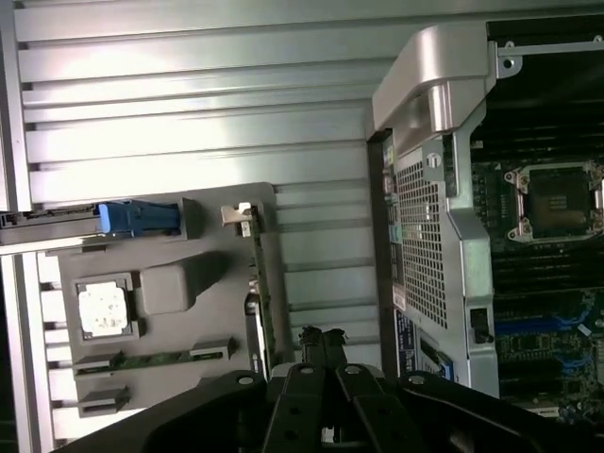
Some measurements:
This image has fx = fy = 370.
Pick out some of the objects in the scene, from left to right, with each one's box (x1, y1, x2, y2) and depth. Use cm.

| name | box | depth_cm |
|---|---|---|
| gray parts tray | [59, 184, 293, 410] | 36.7 |
| CPU processor | [75, 273, 143, 344] | 34.9 |
| gray square block | [141, 262, 196, 315] | 22.5 |
| green computer motherboard | [472, 110, 604, 424] | 35.5 |
| CPU processor | [504, 161, 604, 243] | 35.5 |

